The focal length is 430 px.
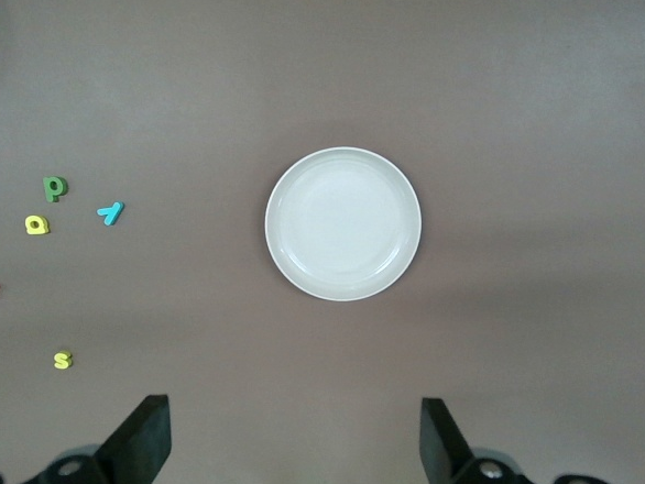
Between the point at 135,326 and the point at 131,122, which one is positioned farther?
the point at 135,326

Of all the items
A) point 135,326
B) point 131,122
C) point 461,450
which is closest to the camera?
point 461,450

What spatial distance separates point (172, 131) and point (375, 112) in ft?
0.849

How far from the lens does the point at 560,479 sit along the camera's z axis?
0.324 feet

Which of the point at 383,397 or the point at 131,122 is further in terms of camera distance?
the point at 383,397

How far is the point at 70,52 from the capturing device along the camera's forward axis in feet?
1.732

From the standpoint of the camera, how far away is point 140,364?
2.010 feet

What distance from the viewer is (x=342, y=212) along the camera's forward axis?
558 mm

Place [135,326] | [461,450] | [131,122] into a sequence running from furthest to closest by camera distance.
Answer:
[135,326] → [131,122] → [461,450]

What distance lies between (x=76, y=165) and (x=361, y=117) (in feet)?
1.226

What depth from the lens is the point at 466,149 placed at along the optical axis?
1.784ft

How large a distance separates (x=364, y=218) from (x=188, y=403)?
37.6cm

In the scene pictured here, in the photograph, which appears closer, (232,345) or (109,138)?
(109,138)

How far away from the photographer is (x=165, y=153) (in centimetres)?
55.1

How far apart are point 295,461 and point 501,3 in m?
0.685

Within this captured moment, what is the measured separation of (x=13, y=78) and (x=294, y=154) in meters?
0.361

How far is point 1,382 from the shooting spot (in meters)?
0.621

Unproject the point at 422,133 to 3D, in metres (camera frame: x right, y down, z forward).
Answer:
(0.126, -0.137, 0.541)

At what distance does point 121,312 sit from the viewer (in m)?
0.596

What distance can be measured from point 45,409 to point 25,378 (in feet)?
0.181

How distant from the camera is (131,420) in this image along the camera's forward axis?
12.8 cm

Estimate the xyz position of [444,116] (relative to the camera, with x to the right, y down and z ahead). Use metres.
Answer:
(0.153, -0.158, 0.536)

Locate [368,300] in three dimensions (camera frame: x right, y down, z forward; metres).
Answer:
(0.063, 0.082, 0.587)
